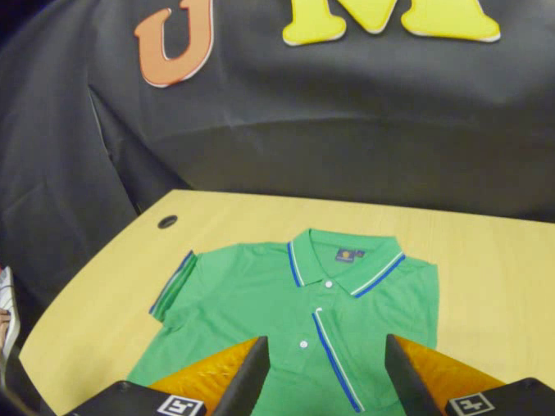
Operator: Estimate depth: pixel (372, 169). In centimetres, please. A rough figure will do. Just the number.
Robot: 45
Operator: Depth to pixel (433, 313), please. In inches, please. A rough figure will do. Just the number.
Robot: 10
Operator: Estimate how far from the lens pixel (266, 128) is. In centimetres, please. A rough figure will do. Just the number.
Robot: 50
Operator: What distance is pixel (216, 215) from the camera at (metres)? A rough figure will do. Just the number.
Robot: 0.56
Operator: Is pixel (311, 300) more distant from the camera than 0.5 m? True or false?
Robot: False
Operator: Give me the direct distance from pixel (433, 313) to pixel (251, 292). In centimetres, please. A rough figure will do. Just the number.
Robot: 24
